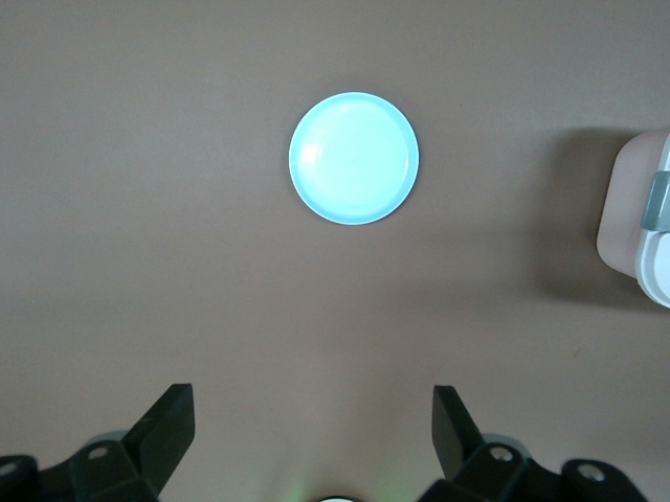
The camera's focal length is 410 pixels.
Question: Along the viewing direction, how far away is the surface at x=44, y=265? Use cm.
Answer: 65.2 centimetres

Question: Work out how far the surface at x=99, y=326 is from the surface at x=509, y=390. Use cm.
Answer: 67.7 centimetres

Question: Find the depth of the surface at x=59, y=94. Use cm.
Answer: 60.3 centimetres

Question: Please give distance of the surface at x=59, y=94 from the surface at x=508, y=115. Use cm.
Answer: 66.3 centimetres

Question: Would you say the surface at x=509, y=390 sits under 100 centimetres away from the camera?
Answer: yes

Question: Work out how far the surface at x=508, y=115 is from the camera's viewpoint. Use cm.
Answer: 57.6 centimetres

